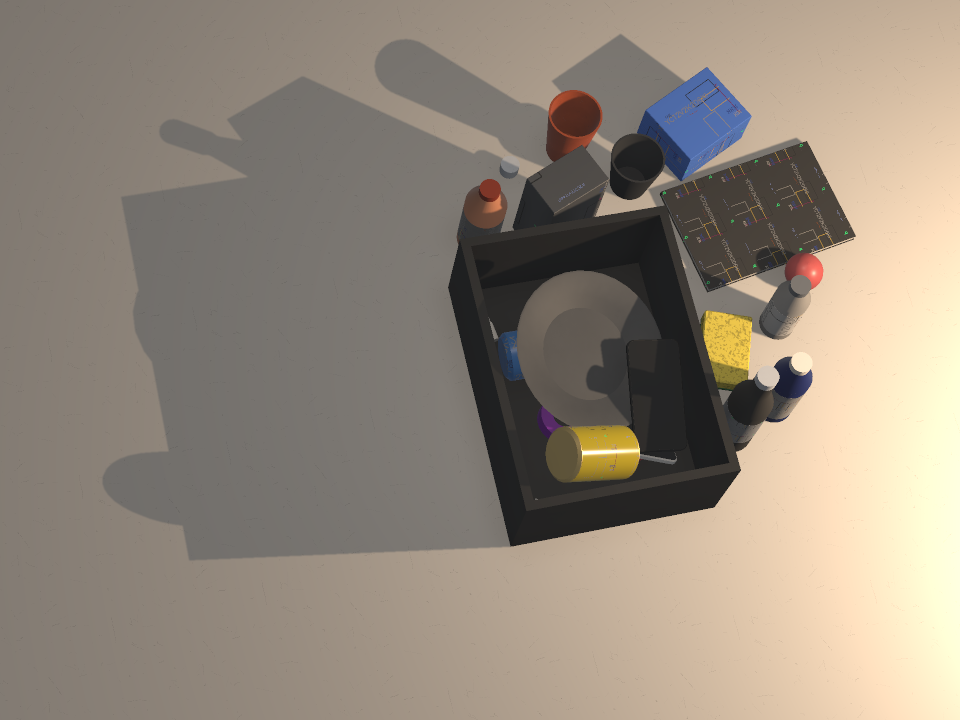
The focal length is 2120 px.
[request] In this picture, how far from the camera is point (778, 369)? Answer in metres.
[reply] 2.96 m.
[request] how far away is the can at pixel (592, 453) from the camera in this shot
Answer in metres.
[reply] 2.79 m.
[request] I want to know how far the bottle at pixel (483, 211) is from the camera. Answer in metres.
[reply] 2.99 m.
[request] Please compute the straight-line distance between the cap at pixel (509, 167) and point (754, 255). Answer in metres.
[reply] 0.39 m.
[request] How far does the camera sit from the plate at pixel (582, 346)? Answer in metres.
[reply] 2.93 m.
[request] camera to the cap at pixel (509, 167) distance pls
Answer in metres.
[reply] 3.15 m.
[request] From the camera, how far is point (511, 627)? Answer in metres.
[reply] 2.92 m.
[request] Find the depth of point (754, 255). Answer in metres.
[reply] 3.15 m.
